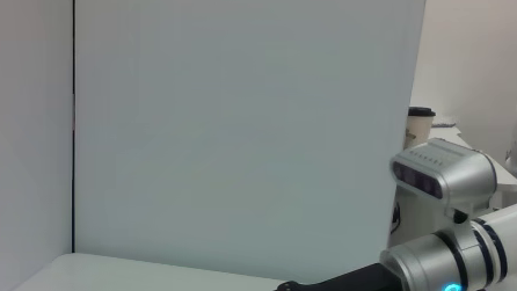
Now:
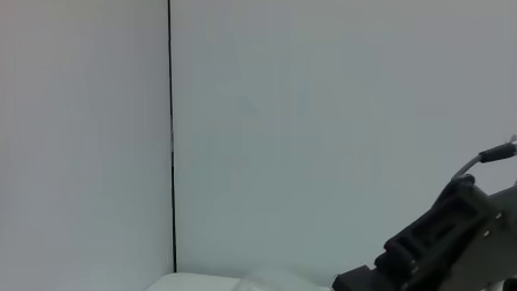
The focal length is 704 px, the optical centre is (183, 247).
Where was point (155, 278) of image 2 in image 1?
[51, 258]
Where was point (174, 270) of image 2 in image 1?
[72, 250]
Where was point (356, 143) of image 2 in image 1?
[253, 130]
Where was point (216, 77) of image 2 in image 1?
[119, 57]
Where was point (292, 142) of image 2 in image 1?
[192, 126]
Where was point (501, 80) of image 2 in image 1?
[388, 76]
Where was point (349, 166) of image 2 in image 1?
[246, 153]
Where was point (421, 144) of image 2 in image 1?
[313, 134]
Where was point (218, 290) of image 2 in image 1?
[115, 271]
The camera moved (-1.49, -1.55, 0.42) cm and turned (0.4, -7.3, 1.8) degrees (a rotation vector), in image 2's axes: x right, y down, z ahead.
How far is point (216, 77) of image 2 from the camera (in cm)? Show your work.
In image 1: (119, 57)
Lens distortion: small
Without the rotation = (119, 57) rotated by (-0.4, 7.3, -1.8) degrees = (203, 64)
Disparity in x = 203 - 216 = -13 px
Pixels from centre = 203 - 183 = 20 px
Depth = (focal length * move right - pixels from centre * move ahead) / disparity = (704 * (-1.49) - 20 * 0.42) / (-13) = (-1048.96 - 8.4) / (-13) = -1057.36 / (-13) = 81.3 cm
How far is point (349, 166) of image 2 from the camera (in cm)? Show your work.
In image 1: (246, 153)
Lens distortion: small
Without the rotation = (246, 153) rotated by (-0.4, 7.3, -1.8) degrees = (335, 153)
Disparity in x = 335 - 349 = -14 px
Pixels from centre = 335 - 183 = 152 px
Depth = (focal length * move right - pixels from centre * move ahead) / disparity = (704 * (-1.49) - 152 * 0.42) / (-14) = (-1048.96 - 63.84) / (-14) = -1112.8 / (-14) = 79.5 cm
